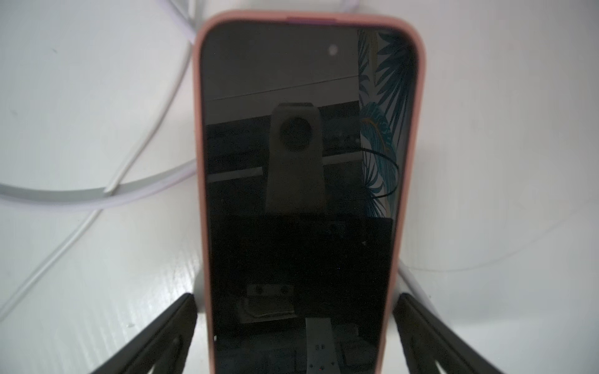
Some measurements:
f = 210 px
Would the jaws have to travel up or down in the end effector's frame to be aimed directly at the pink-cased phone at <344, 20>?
up
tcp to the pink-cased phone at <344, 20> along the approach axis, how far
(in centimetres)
2.6 centimetres
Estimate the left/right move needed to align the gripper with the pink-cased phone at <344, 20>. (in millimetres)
16 millimetres right
